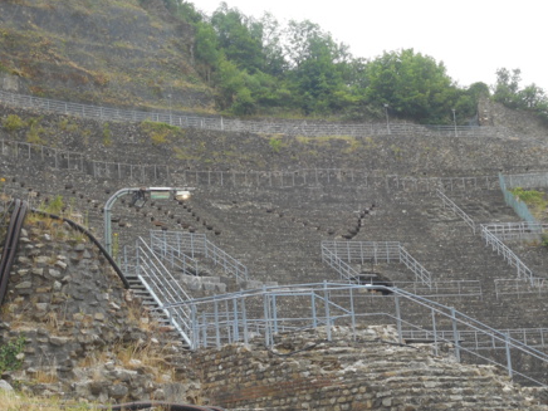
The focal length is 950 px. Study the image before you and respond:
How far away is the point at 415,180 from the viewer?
3890 cm

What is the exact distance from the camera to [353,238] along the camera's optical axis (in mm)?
31645

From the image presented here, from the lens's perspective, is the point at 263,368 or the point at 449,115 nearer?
the point at 263,368

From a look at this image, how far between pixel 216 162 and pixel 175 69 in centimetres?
1400

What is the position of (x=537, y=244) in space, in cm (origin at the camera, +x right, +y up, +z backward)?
(887, -131, -3156)

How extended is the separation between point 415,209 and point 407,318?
1191cm

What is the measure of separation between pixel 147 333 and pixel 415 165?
26.2 metres

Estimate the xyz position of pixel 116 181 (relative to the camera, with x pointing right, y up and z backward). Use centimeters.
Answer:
(-544, 82, -3300)

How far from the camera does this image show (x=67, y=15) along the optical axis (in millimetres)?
48245

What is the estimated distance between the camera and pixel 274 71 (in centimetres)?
6200

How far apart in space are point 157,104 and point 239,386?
33.0 m

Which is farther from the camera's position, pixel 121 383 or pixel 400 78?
pixel 400 78

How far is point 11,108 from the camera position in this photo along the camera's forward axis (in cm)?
3491

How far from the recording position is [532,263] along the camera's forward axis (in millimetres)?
30460

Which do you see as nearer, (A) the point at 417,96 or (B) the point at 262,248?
(B) the point at 262,248

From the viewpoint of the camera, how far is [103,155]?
3469 centimetres

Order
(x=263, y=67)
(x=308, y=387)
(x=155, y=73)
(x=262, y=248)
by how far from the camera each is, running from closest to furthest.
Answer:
(x=308, y=387)
(x=262, y=248)
(x=155, y=73)
(x=263, y=67)

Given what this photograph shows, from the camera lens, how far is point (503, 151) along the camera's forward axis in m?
42.0

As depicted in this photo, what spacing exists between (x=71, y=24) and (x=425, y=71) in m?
19.5

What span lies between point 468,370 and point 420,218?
20.5 m

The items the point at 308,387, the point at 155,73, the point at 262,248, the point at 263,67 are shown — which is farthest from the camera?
the point at 263,67

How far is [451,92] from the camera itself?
49778mm

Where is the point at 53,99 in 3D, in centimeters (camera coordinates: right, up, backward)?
(-948, 455, -4129)
